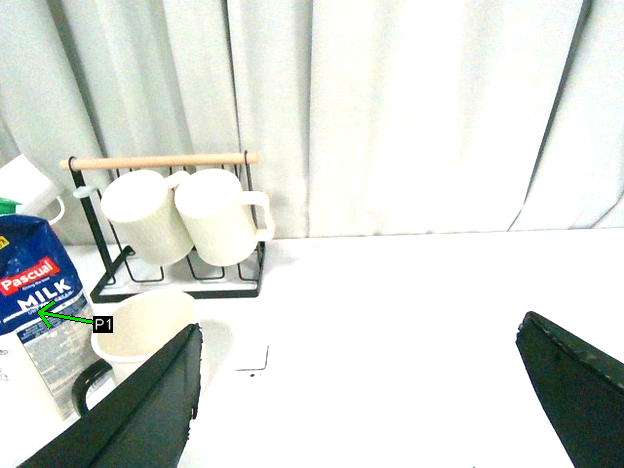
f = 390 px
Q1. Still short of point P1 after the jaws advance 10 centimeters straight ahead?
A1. Yes.

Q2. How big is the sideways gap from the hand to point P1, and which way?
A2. Left by 23.9 centimeters.

